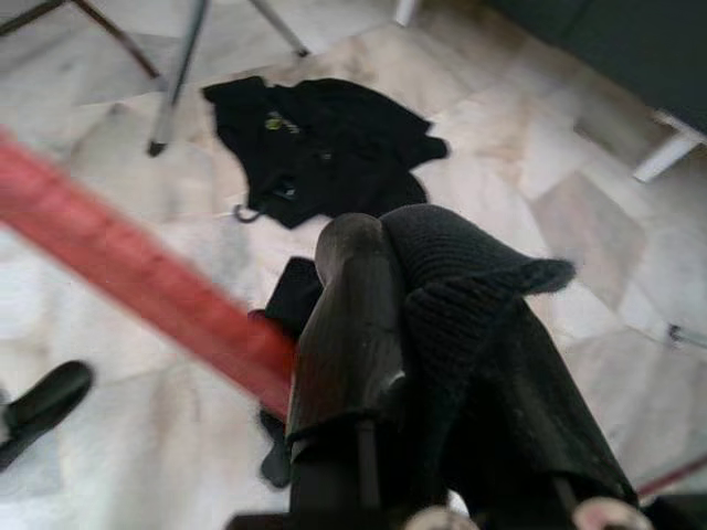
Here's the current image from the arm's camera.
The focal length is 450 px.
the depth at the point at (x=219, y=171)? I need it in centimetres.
Around 91.8 cm.
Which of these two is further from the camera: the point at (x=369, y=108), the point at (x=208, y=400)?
The point at (x=369, y=108).
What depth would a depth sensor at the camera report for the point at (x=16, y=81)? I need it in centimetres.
Around 92.5 cm.
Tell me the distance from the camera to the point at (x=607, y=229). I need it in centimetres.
Around 103.5 cm.
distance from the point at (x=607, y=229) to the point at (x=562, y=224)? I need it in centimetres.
Around 11.1 cm.
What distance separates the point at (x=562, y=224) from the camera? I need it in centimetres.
Around 101.9 cm.
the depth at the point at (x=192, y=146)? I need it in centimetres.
Around 93.2 cm.
